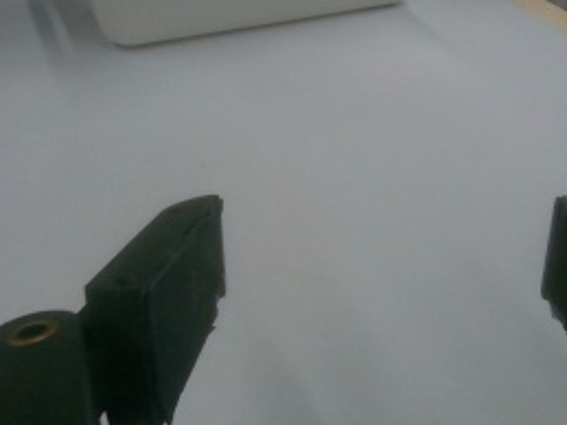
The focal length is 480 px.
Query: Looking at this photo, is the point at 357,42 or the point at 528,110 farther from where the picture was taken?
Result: the point at 357,42
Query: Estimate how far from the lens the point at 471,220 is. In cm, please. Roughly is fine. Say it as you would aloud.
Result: twenty-five centimetres
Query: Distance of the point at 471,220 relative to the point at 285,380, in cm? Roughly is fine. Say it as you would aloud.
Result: thirteen centimetres
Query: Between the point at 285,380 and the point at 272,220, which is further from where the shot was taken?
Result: the point at 272,220
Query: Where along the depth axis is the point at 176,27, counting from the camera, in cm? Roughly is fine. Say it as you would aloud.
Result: thirty-five centimetres
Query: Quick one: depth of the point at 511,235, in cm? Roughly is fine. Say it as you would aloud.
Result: twenty-four centimetres
